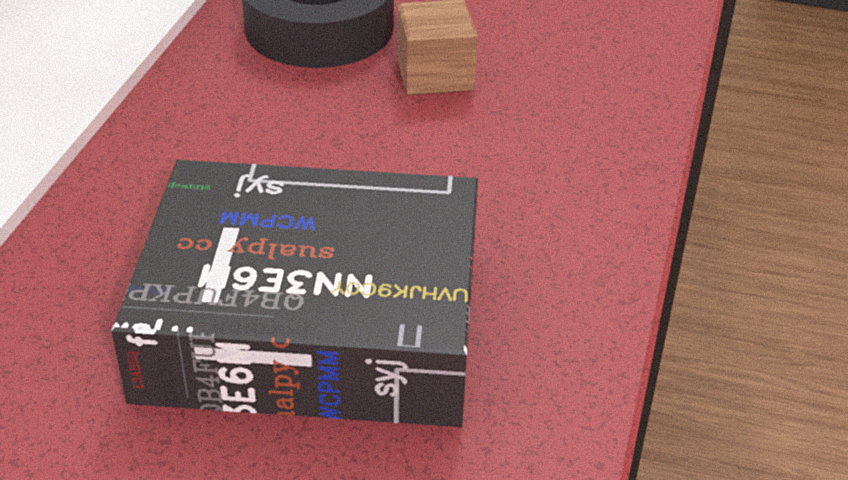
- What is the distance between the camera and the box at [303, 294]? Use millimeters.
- Close to 319 mm.
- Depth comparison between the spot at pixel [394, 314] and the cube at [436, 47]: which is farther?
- The cube at [436, 47].
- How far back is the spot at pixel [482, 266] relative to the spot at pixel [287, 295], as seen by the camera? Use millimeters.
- About 53 mm further away.
